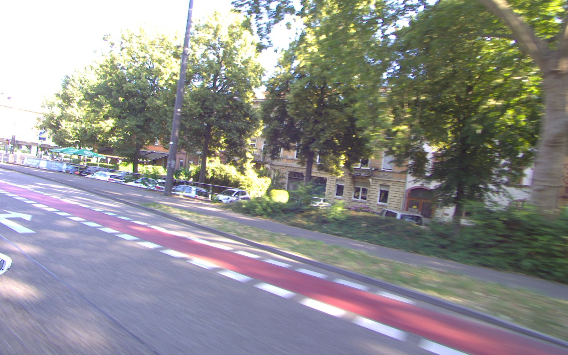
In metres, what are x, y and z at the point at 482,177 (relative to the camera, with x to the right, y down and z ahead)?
(10.98, -0.41, 16.24)

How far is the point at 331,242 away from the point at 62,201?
9497mm

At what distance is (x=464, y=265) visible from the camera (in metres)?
7.19

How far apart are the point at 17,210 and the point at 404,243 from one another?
34.4ft

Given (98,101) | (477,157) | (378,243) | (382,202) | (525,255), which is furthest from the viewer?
(382,202)

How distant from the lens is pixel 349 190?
3405 cm

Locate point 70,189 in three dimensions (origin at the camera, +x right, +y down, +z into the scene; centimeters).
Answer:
(-1070, 20, 1454)

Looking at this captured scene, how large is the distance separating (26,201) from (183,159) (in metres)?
39.7

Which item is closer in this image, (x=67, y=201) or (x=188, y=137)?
(x=67, y=201)

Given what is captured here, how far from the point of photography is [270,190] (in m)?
37.4

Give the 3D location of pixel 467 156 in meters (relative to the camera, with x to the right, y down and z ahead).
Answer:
(10.42, -1.56, 16.66)

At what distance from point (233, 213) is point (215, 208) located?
50.2 inches

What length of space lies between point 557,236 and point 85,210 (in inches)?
497

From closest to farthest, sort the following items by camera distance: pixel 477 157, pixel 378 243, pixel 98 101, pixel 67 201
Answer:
pixel 378 243 → pixel 67 201 → pixel 477 157 → pixel 98 101

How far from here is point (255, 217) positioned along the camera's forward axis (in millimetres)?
11459

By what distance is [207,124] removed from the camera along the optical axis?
28.0 meters

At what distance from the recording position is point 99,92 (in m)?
30.9

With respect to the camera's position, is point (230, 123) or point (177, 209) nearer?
point (177, 209)

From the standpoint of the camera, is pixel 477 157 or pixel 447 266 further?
pixel 477 157

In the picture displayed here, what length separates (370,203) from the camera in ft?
107

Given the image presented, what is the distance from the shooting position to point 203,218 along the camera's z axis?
32.0ft

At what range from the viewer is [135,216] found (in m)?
9.34

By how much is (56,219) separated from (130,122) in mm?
23897
